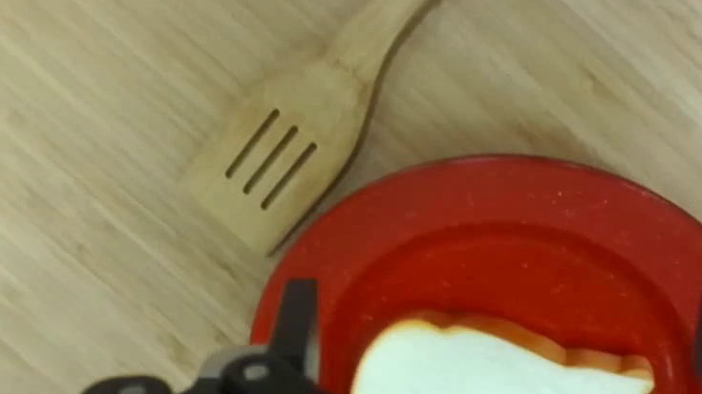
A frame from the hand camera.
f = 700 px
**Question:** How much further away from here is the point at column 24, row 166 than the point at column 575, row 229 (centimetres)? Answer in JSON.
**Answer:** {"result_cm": 7.8}

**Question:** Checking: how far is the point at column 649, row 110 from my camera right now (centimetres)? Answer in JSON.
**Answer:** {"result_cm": 30.3}

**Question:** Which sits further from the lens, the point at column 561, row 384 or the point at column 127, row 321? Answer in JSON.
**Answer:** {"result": "point at column 127, row 321"}

